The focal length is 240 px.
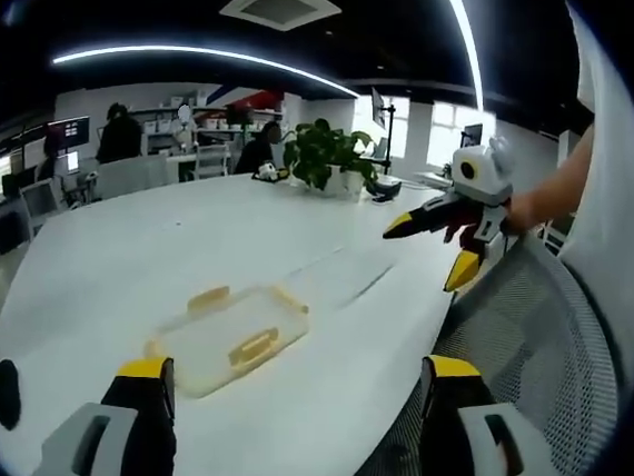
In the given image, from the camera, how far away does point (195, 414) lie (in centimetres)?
14.1

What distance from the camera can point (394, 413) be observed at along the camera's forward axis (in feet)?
0.548

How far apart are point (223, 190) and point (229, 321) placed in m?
0.745

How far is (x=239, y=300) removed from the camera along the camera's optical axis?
0.299 m

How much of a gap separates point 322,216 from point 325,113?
6.324 m

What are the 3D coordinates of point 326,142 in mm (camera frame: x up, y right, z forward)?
(349, 37, 816)

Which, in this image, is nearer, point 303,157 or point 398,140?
point 303,157

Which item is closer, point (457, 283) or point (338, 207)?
point (457, 283)

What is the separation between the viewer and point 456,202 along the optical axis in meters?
0.277

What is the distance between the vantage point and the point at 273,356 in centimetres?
22.3

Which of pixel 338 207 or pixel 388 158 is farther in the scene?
pixel 388 158

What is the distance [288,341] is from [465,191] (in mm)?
292

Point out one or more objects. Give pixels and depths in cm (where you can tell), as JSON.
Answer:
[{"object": "lid", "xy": [342, 280], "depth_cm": 37.7}, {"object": "potted plant", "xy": [330, 152], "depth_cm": 81.0}, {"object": "clear plastic container", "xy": [231, 338]}, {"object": "white table", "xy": [125, 259], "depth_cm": 34.3}]

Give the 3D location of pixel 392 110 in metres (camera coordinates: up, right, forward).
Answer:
(1.349, 0.799, 2.141)

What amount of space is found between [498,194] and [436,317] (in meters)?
0.197

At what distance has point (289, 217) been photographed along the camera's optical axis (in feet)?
2.111

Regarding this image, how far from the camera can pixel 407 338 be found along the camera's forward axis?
0.264 metres

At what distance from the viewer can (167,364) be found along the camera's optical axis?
79mm
